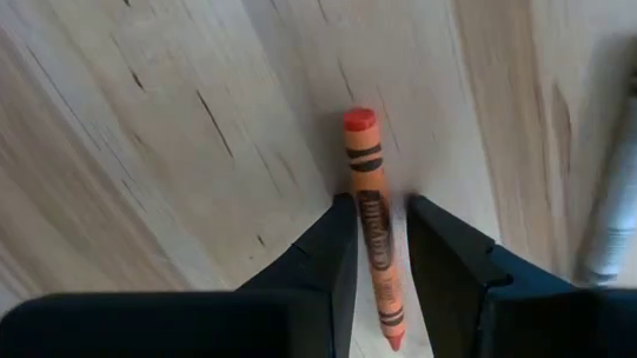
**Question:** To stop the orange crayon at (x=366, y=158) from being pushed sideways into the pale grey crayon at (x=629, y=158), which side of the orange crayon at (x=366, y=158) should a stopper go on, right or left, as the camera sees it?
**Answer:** right

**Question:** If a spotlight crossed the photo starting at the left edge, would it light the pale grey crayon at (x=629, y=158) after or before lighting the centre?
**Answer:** after

